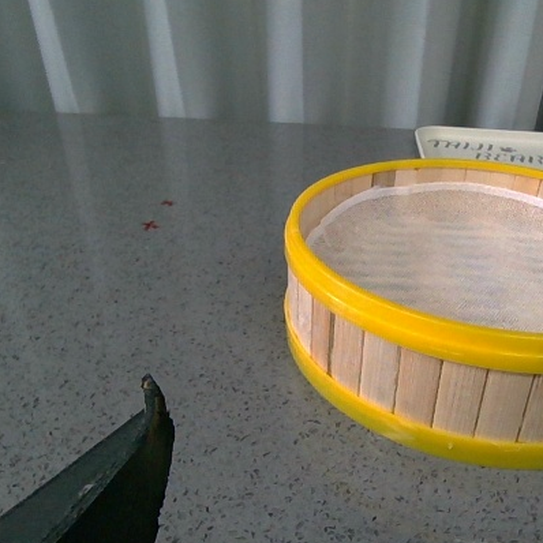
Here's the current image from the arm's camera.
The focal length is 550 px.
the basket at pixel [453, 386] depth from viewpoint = 218 millimetres
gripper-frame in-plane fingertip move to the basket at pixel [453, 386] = right by 34 millimetres, down by 67 millimetres
